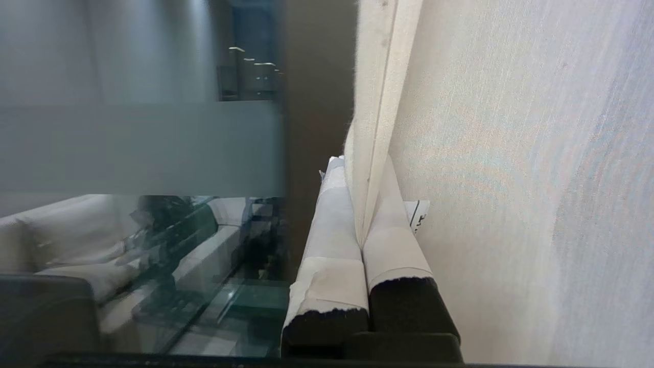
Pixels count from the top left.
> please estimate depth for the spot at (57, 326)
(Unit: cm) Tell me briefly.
About 109.6 cm.
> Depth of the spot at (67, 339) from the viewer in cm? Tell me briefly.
Close to 111.2 cm.
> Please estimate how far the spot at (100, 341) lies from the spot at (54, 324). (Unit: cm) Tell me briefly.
Roughly 18.8 cm in a straight line.
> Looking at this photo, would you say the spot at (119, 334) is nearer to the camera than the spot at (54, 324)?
no
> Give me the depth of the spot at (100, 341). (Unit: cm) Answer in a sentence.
The camera is 122.5 cm from the spot at (100, 341).
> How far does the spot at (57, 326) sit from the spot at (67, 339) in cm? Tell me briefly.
About 5.5 cm.
